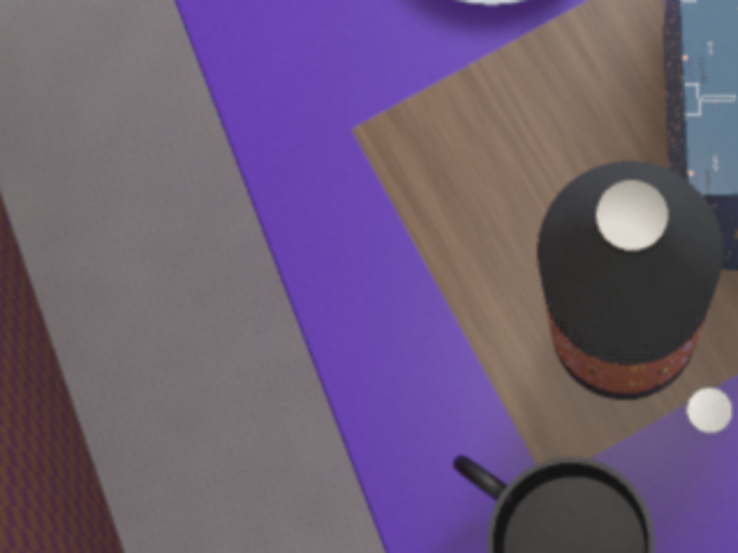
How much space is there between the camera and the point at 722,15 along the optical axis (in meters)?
0.85

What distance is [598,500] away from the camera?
3.326 ft

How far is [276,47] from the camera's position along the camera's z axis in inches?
43.17

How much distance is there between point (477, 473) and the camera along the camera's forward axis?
0.93m

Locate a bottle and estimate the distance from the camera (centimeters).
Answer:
[628,276], 76.1 centimeters

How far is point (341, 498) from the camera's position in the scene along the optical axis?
1688mm
